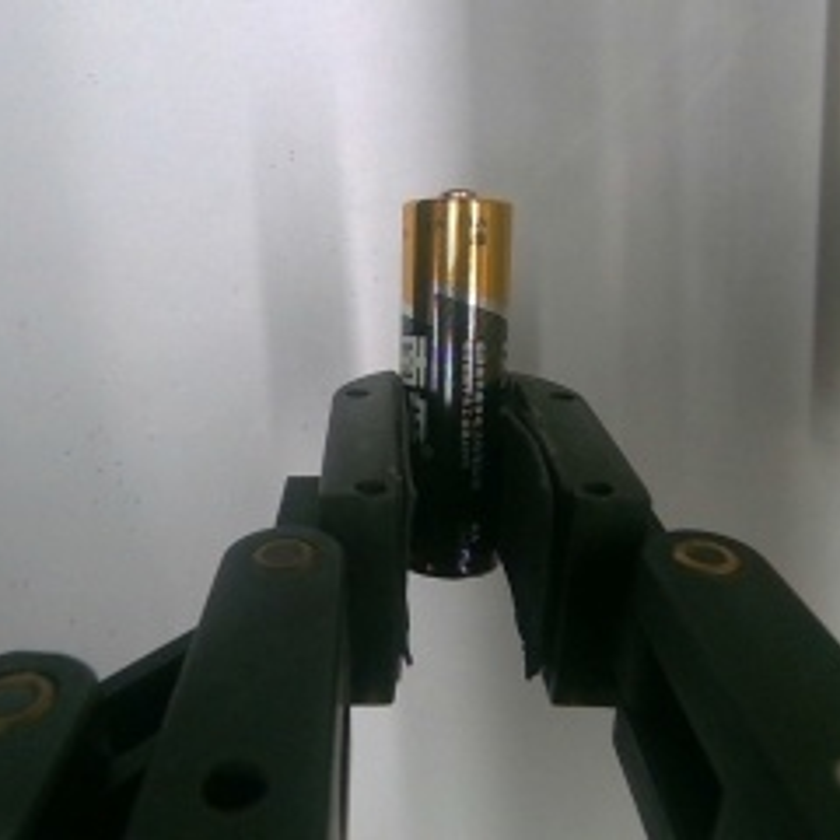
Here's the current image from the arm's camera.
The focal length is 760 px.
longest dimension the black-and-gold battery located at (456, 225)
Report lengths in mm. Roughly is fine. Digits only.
45
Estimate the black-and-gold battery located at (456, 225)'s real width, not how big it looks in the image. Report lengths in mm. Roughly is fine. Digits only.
11
